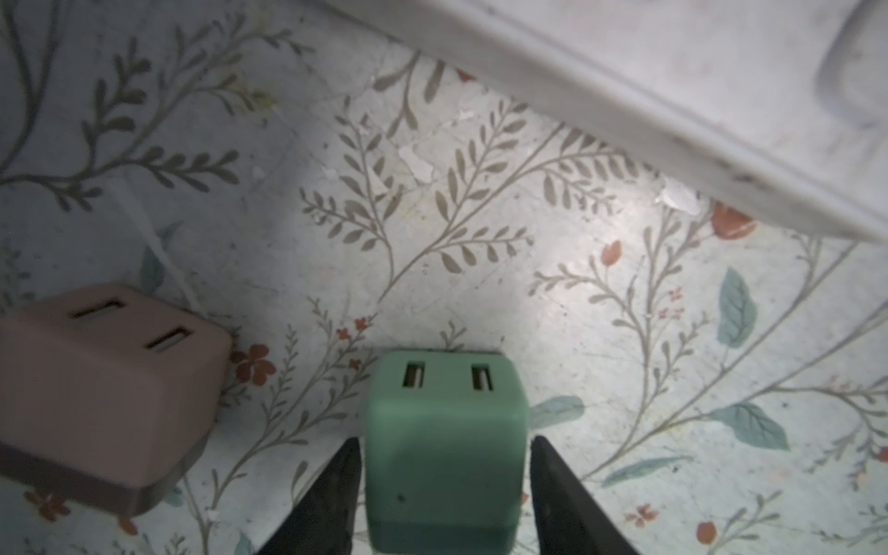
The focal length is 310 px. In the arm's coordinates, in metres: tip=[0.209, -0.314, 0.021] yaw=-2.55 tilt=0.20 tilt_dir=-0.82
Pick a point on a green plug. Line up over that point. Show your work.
Green plug: pixel (444, 408)
Where the gripper would land: (442, 457)
Error right in the image: about 0.001 m
Error up in the image: about 0.027 m
Image right, in the arm's axes = (cos(yaw), sin(yaw)) = (cos(-2.55), sin(-2.55)) = (-0.830, -0.558)
Image up, in the arm's axes = (-sin(yaw), cos(yaw)) = (0.558, -0.830)
Move = error right * image right + error up * image up = 0.001 * (-0.830, -0.558) + 0.027 * (0.558, -0.830) = (0.014, -0.023) m
New position = tip + move = (0.209, -0.314) + (0.014, -0.023) = (0.223, -0.337) m
Distance to move = sqrt(0.014^2 + (-0.023)^2) = 0.027 m
Lined up before moving (within 0.02 m)? 0.027 >= 0.02, so no
